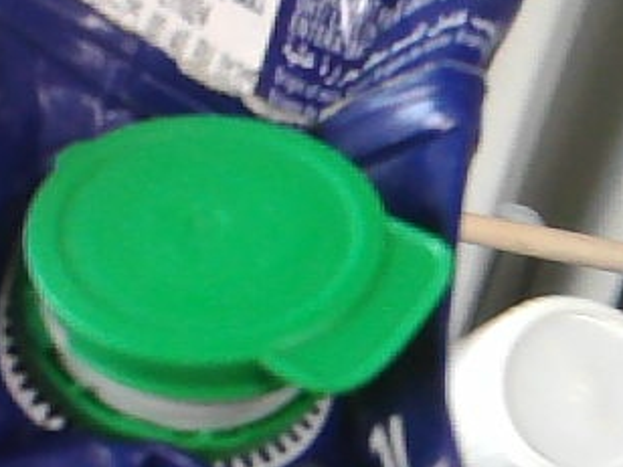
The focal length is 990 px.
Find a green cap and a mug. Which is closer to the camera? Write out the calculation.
Green cap: pixel (217, 259), depth ≈ 7.2 cm
Mug: pixel (563, 391), depth ≈ 36.4 cm
Compare the depths: 7.2 < 36.4
Answer: green cap
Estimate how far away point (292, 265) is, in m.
0.072
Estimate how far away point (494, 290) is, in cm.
56.1
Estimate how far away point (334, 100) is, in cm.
8.9
